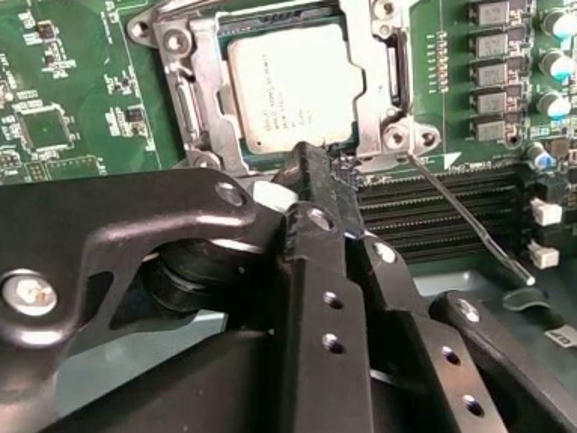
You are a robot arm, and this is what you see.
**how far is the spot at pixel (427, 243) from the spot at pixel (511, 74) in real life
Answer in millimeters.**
Just about 74 mm.

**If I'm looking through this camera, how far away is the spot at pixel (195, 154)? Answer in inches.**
Somewhere near 8.6 in.

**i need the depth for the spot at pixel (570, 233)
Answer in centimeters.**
24.5 cm or so.

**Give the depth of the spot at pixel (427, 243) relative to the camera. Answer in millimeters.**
About 246 mm from the camera.

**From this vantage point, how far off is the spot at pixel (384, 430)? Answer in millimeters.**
About 82 mm from the camera.

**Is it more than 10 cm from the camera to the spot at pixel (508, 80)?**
yes

